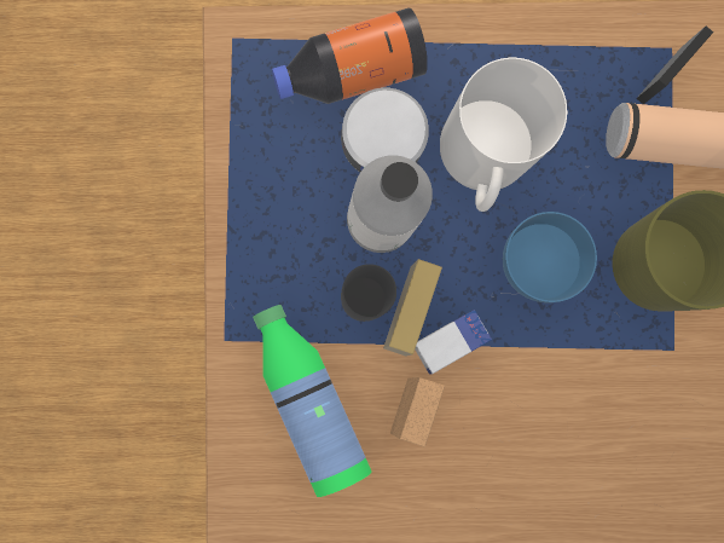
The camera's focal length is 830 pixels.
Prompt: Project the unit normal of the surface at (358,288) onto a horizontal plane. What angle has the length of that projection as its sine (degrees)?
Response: 1 degree

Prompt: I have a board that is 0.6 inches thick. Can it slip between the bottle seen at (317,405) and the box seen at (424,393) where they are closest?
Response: yes

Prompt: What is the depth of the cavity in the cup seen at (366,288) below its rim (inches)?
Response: 2.8 inches

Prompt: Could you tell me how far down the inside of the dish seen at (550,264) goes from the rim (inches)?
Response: 1.2 inches

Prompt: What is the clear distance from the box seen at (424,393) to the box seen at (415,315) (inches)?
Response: 0.8 inches

